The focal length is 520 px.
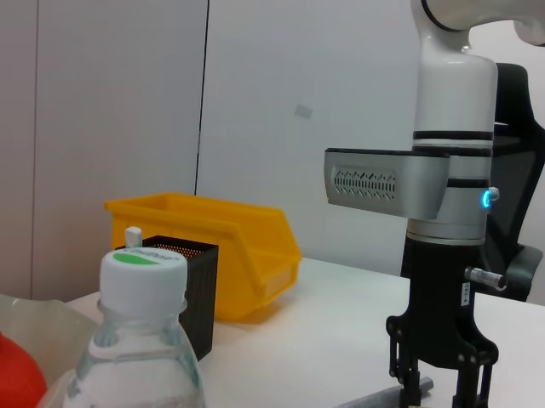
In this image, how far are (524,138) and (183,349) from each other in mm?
1685

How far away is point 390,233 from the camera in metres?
0.90

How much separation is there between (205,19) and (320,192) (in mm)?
367

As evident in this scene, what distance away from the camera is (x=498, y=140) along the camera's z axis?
1.69m

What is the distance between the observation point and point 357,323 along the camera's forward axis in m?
0.63

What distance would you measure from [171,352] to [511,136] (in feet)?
5.59

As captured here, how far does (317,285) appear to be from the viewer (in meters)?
0.77

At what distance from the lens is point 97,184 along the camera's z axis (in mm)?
712

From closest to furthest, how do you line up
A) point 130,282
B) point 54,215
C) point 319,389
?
point 130,282 → point 319,389 → point 54,215

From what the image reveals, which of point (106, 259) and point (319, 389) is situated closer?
point (106, 259)

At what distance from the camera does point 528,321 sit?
2.270ft

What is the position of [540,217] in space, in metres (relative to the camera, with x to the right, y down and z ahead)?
(1.074, 0.043, 2.056)

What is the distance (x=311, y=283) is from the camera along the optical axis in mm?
774

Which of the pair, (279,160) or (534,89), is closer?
(279,160)

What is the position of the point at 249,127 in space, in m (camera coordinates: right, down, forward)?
(-0.030, -0.143, 0.935)

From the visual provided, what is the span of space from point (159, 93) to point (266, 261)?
33.1 centimetres

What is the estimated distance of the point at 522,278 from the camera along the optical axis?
124.7cm

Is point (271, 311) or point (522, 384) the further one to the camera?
point (271, 311)

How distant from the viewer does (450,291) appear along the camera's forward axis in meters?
0.36

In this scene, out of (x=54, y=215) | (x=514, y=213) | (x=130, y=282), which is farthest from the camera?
(x=514, y=213)

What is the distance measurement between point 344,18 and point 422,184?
596 millimetres

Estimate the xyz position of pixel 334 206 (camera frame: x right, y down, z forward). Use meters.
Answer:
(0.120, 0.001, 0.918)

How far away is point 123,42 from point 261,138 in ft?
0.99
